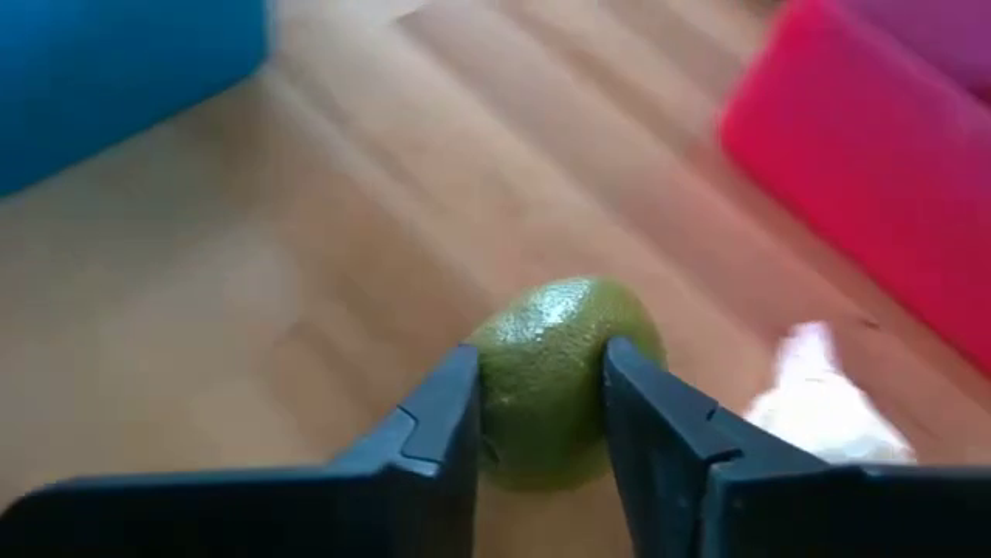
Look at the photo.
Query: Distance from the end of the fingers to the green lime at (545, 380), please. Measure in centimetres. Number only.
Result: 1.1
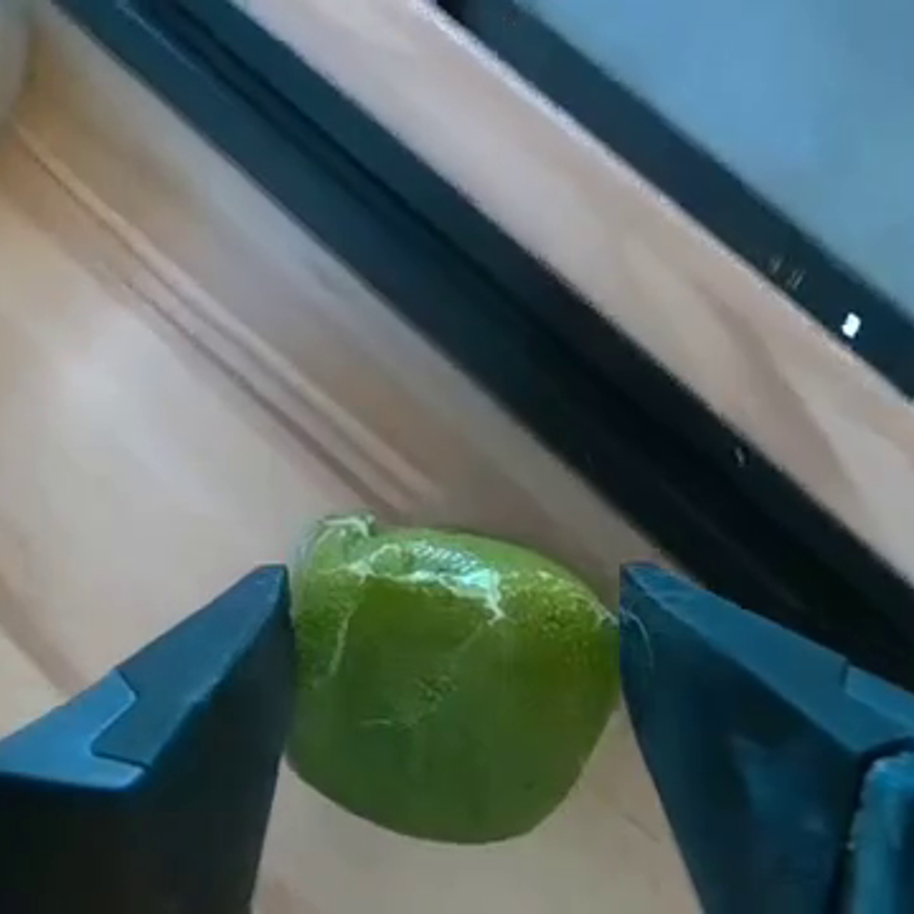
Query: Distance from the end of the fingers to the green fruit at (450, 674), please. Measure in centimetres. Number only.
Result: 1.5
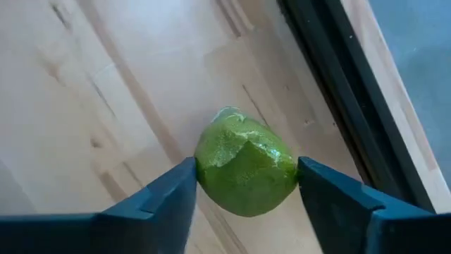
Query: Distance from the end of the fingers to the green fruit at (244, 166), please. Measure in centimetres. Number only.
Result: 1.6
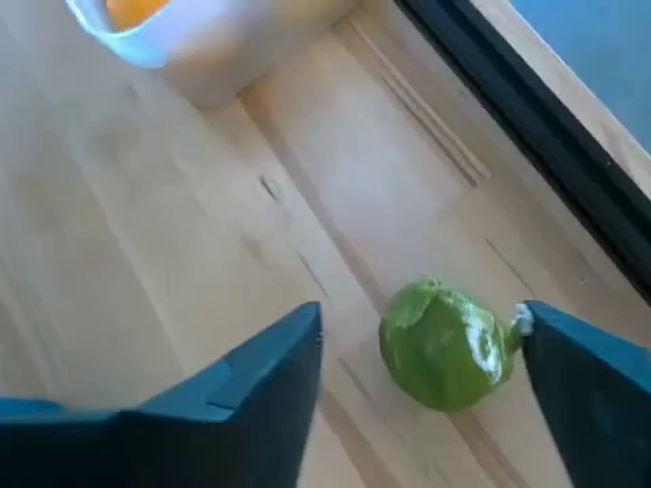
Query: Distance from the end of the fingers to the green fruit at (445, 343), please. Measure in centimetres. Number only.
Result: 4.2
